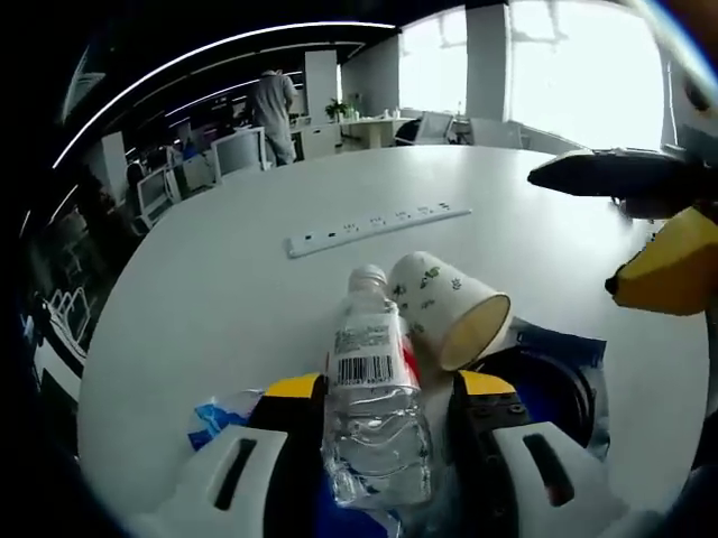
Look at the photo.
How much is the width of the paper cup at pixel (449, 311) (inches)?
2.1 inches wide.
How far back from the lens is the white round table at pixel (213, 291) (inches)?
About 9.4 inches.
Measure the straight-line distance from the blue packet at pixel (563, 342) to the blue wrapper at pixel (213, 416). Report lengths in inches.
About 10.1 inches.
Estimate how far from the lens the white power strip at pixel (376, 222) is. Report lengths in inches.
Close to 13.5 inches.
